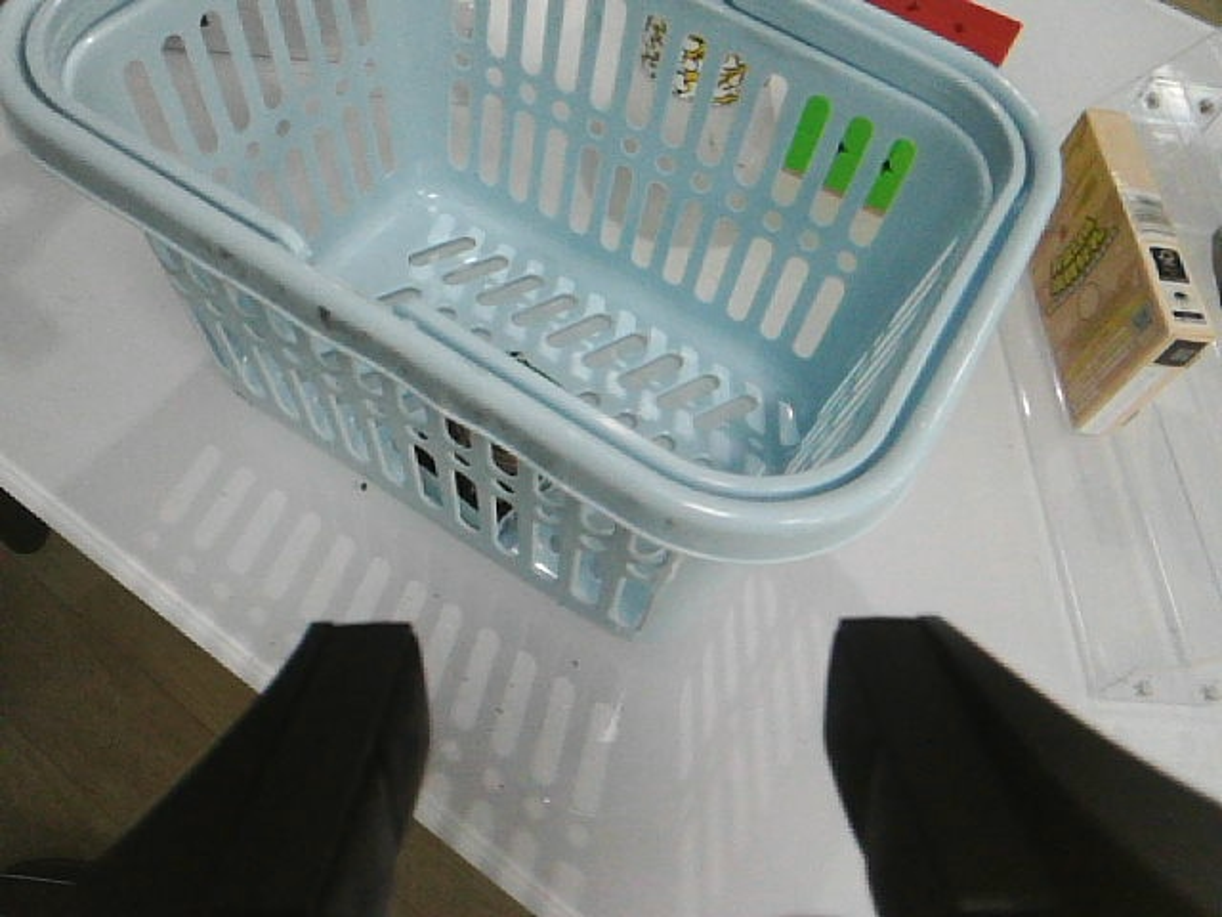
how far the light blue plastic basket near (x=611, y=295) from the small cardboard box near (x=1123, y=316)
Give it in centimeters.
24.9
